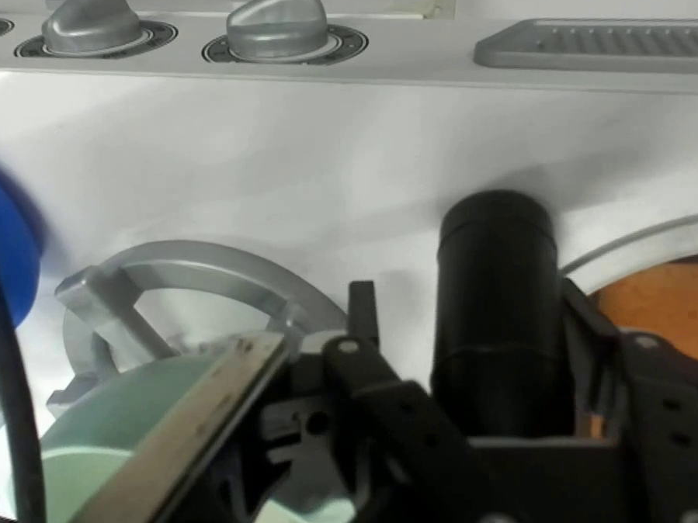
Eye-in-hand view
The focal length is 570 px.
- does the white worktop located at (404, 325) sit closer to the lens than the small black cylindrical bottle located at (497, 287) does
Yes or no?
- no
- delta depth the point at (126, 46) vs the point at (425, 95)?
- I'd say 5.8 cm.
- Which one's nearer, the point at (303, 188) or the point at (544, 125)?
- The point at (544, 125).
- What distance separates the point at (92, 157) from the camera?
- The point at (92, 157) sits about 19.2 cm away.
